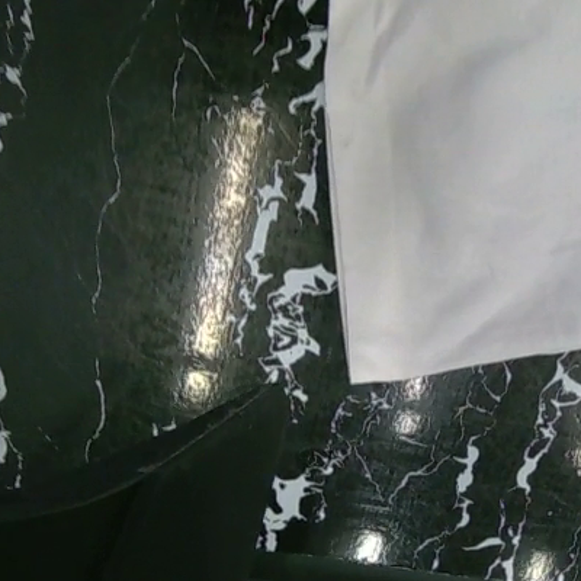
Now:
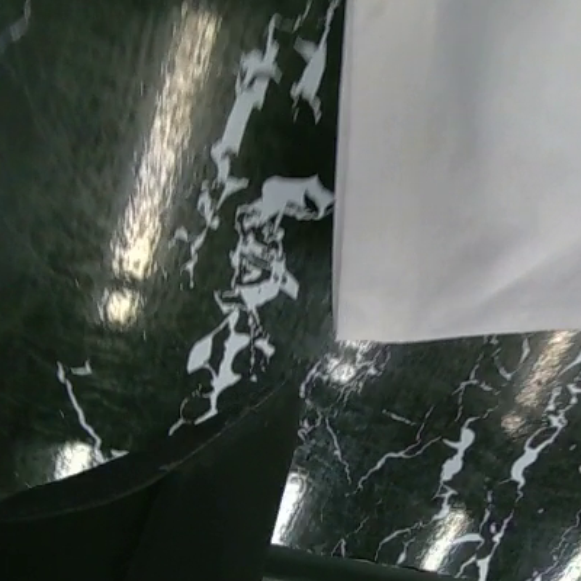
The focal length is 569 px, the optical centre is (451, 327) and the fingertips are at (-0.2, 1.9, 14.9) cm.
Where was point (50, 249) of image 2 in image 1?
[141, 340]
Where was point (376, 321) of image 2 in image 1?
[380, 366]
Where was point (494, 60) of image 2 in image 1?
[438, 162]
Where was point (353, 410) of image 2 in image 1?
[376, 439]
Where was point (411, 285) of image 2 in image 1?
[403, 335]
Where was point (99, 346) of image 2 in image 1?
[180, 407]
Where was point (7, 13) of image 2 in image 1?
[107, 190]
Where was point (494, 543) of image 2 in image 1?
[514, 546]
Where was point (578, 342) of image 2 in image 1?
[552, 363]
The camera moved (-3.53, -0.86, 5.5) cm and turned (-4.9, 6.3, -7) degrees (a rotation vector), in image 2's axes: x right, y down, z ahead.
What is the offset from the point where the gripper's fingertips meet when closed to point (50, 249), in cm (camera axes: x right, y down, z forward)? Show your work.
Same point in image 1: (141, 340)
Lens distortion: small
Corrected for the turn = (141, 340) rotated by (4.9, -6.3, 7) degrees = (57, 246)
Parallax in x = 57 − 50 = 7 px, too small to triangulate
Depth by eye ≈ 17.9 cm
Right of the camera ≈ -12.8 cm
Down from the camera ≈ -2.5 cm
Offset = (right, down, depth) − fingertips = (-12.8, -2.5, 17.9) − (-0.2, 1.9, 14.9) = (-12.6, -4.4, 3.0) cm
Would the fingertips close on that exact spot? no
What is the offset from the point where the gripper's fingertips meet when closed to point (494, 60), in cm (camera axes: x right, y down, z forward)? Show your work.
Same point in image 1: (438, 162)
Lens distortion: small
Corrected for the turn = (438, 162) rotated by (4.9, -6.3, 7) degrees = (398, 102)
Parallax in x = 398 − 494 = -96 px
Pixels from centre = 398 − 451 = -53 px
Depth = (focal length × move right − pixels from centre × move ahead) / parallax = (569 × (-3.53) − (-53) × 5.5) / (-96) = (-2008.57 − (-291.5)) / (-96) = -1717.07 / (-96) = 17.9 cm
Right of the camera = (x − centre x) × depth / focal length = (494 − 451) × 17.9 / 569 = 1.4 cm
Down from the camera = (y − centre y) × depth / focal length = (60 − 327) × 17.9 / 569 = -8.4 cm
Offset = (right, down, depth) − fingertips = (1.4, -8.4, 17.9) − (-0.2, 1.9, 14.9) = (1.6, -10.3, 3.0) cm
Would the fingertips close on that exact spot? no
